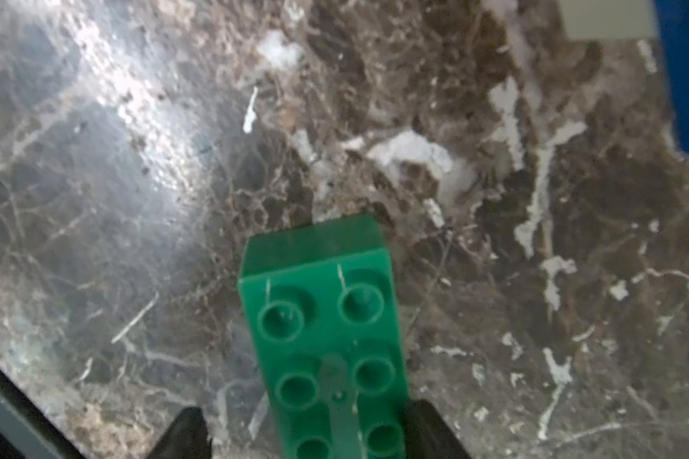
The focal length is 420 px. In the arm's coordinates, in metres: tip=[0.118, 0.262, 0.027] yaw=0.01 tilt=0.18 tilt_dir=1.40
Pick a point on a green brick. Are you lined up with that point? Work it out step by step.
Green brick: at (317, 278)
Spot straight below the gripper: (307, 430)
Offset right in the picture: about 0.002 m
Offset up in the picture: about 0.037 m
Picture right, in the arm's axes = (cos(yaw), sin(yaw)) = (cos(0.01), sin(0.01)) = (1.000, 0.010)
Picture up, in the arm's axes = (-sin(yaw), cos(yaw)) = (-0.010, 1.000)
Move = offset right * picture right + offset up * picture up = 0.002 * (1.000, 0.010) + 0.037 * (-0.010, 1.000) = (0.002, 0.037) m
New position = tip + move = (0.118, 0.262) + (0.002, 0.037) = (0.120, 0.299) m
Distance to move = sqrt(0.002^2 + 0.037^2) = 0.037 m
Lined up (within 0.02 m)? 0.037 >= 0.02, so no
